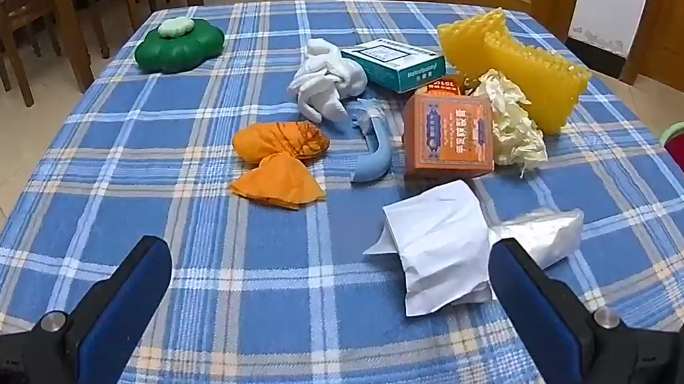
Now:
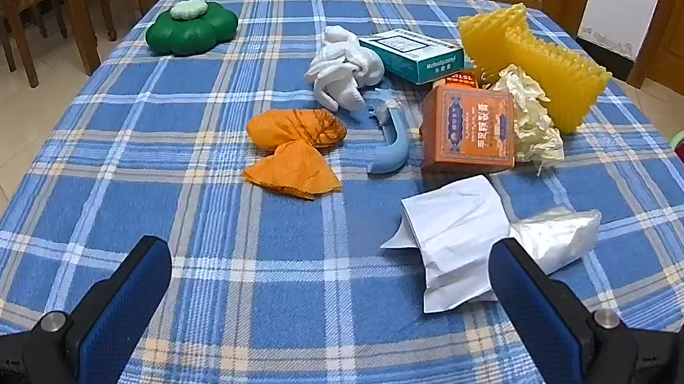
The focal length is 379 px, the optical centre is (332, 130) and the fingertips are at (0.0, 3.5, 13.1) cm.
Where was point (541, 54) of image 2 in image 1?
[521, 58]
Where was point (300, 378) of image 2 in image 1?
[287, 381]
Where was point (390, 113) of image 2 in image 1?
[373, 123]
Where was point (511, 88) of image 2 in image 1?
[490, 92]
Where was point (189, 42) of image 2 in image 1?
[176, 59]
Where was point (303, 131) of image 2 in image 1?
[286, 143]
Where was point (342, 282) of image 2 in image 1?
[327, 288]
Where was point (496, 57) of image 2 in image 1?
[477, 62]
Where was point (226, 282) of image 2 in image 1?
[214, 292]
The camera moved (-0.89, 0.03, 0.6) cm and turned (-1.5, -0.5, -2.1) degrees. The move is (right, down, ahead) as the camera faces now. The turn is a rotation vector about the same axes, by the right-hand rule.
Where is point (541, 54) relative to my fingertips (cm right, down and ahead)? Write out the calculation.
In image 1: (521, 58)
Lens distortion: too large to triangulate
Estimated depth ≈ 23.7 cm
Right of the camera ≈ 14.9 cm
Down from the camera ≈ -5.4 cm
From the fingertips = (right, down, depth) - fingertips = (14.9, -5.4, 23.7) - (0.0, 3.5, 13.1) = (14.9, -8.9, 10.6) cm
Between the fingers? no
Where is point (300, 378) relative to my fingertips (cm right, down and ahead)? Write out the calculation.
In image 1: (287, 381)
Lens distortion: too large to triangulate
Estimated depth ≈ 13.7 cm
Right of the camera ≈ -1.4 cm
Down from the camera ≈ 10.6 cm
From the fingertips = (right, down, depth) - fingertips = (-1.4, 10.6, 13.7) - (0.0, 3.5, 13.1) = (-1.4, 7.1, 0.6) cm
Between the fingers? no
